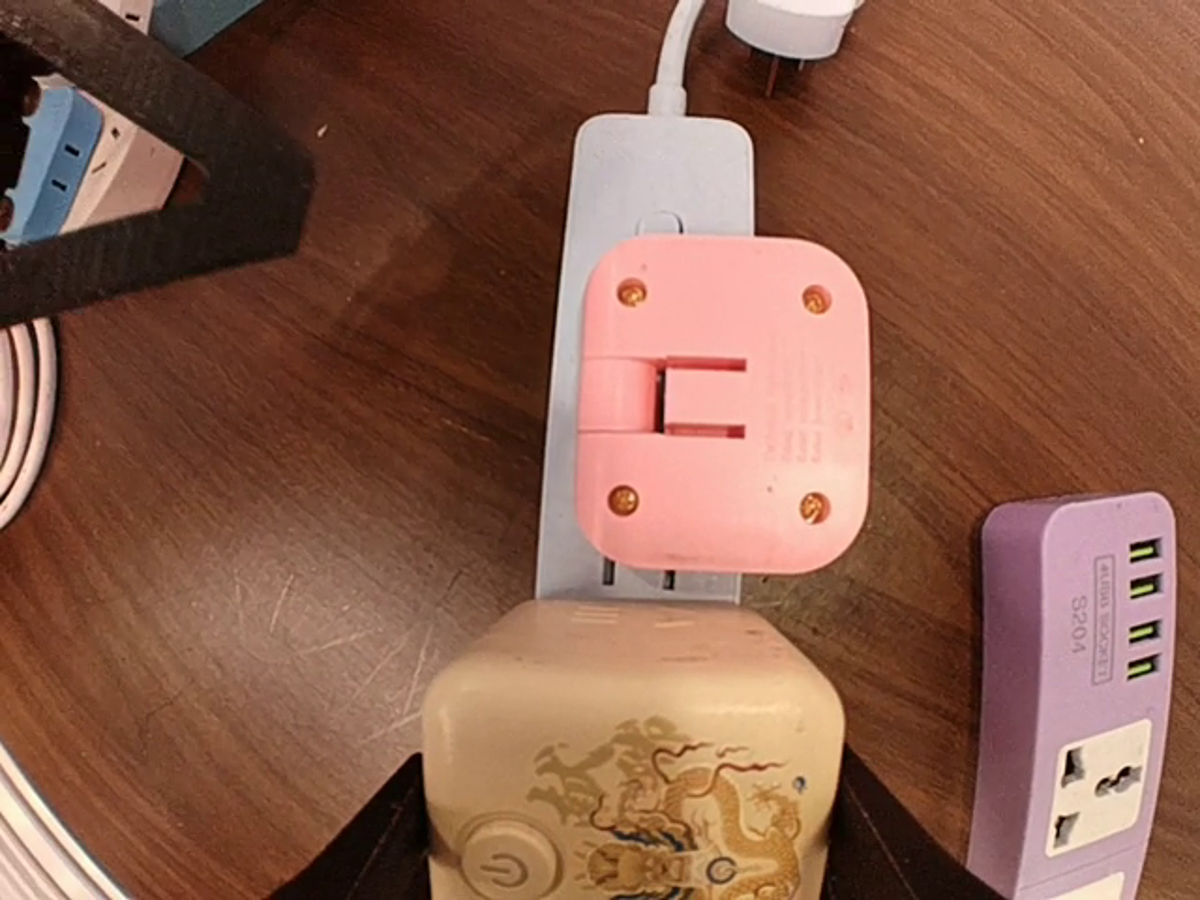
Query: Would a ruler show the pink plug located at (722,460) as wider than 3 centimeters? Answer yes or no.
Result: Yes
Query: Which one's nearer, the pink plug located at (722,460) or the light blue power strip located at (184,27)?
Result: pink plug
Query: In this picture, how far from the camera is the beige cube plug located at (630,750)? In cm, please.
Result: 7.1
